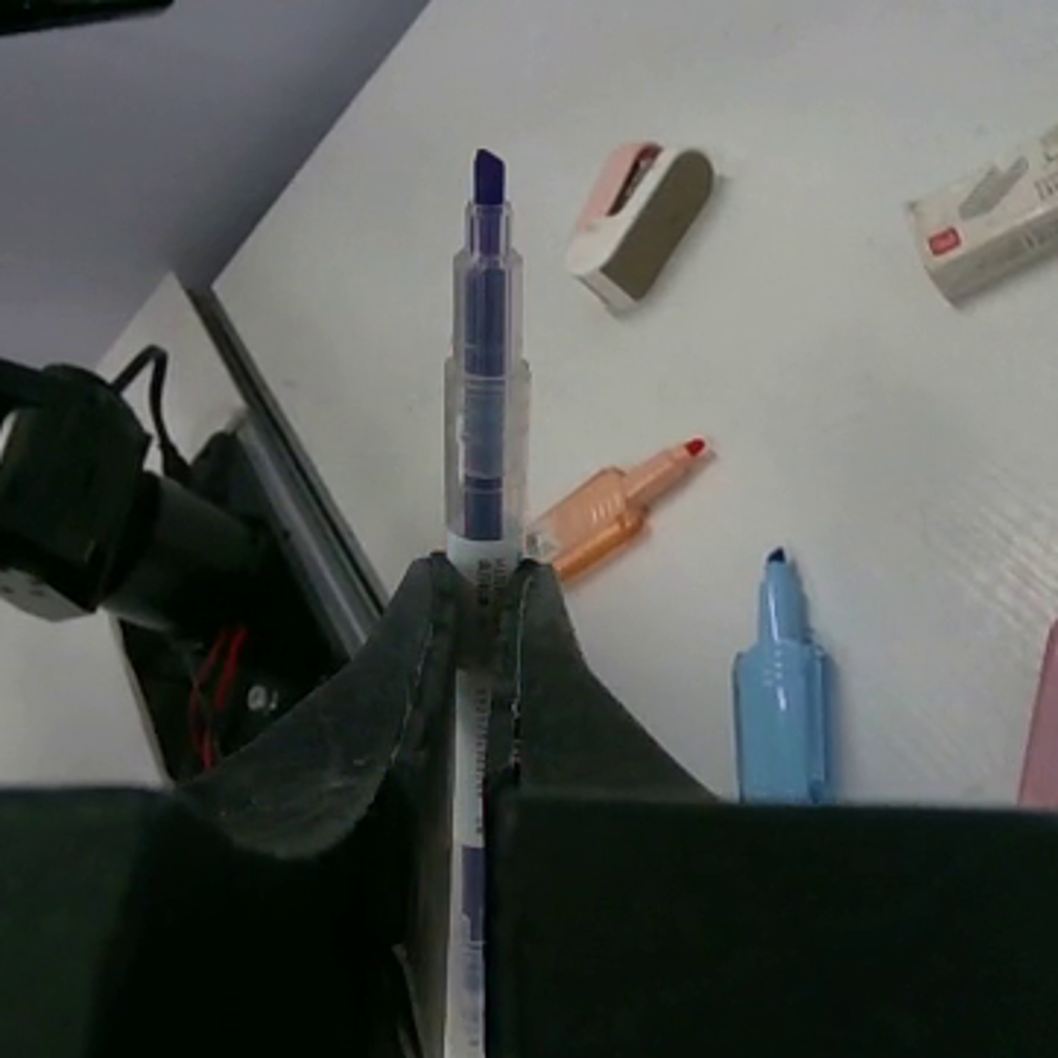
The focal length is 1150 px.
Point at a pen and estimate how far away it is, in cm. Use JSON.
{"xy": [781, 673], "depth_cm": 31.3}
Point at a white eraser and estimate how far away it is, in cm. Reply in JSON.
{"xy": [1047, 191], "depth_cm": 32.0}
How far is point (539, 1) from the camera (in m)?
0.596
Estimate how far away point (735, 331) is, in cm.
39.8
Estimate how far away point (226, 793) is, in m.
0.076
